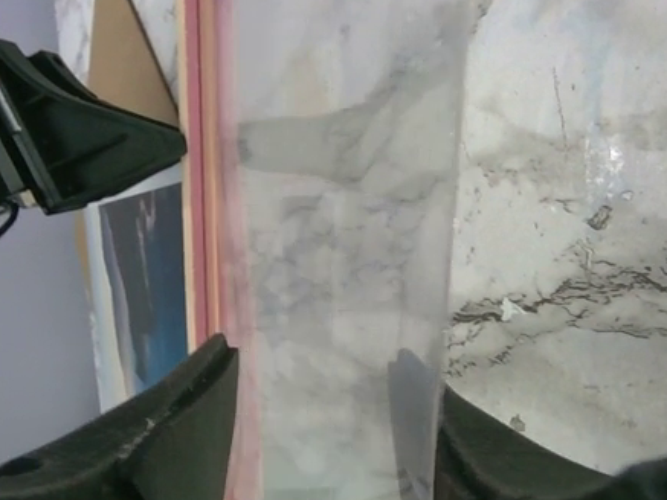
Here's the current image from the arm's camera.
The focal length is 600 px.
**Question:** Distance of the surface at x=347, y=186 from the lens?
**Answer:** Maybe 26.3cm.

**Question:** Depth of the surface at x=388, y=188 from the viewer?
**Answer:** The surface at x=388, y=188 sits about 23.9cm away.

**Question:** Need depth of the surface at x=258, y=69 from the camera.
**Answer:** It's roughly 32.2cm from the lens.

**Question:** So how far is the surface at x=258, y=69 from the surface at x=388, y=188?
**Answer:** 12.6cm

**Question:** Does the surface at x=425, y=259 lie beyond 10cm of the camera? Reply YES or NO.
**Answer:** YES

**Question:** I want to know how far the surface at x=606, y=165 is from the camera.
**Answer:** 15.8cm from the camera.

